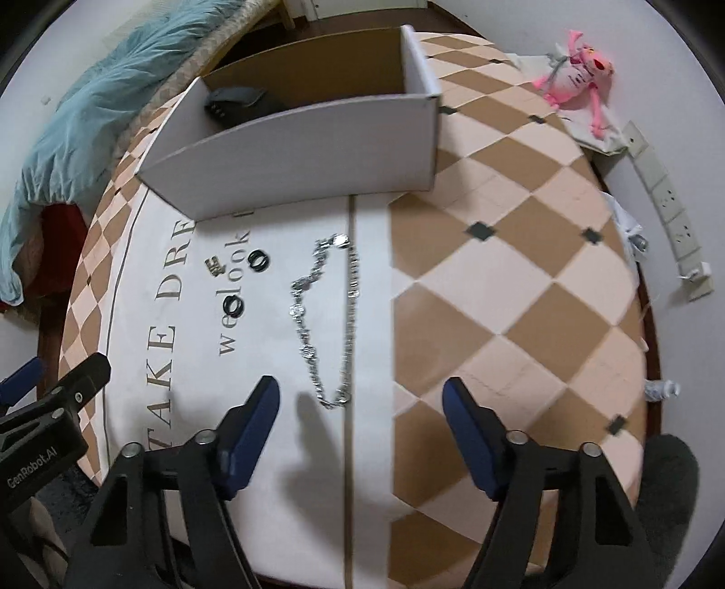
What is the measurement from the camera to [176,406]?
147mm

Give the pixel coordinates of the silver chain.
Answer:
(307,352)

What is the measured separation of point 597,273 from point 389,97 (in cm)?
15.4

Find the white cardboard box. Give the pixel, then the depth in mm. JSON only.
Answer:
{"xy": [299, 150], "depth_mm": 124}

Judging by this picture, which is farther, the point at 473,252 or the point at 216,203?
the point at 216,203

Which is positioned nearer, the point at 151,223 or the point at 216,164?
the point at 216,164

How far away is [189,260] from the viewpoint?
173 millimetres

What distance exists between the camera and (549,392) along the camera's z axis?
0.116m

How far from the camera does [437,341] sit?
134 millimetres

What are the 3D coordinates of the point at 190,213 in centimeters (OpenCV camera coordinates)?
(-12.5, -7.0, 17.0)

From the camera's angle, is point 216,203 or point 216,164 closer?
point 216,164

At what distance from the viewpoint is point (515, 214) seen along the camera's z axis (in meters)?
0.144

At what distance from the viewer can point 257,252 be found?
0.531 feet

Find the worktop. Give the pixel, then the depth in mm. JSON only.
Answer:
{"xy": [512, 290], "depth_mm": 134}

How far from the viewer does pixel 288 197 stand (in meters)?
0.165

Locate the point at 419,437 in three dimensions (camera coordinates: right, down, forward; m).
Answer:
(0.029, 0.063, 0.123)

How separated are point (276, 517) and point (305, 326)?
0.113 metres

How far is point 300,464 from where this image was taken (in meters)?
0.128

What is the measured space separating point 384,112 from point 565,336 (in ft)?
0.475

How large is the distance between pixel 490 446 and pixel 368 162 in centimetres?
14.0
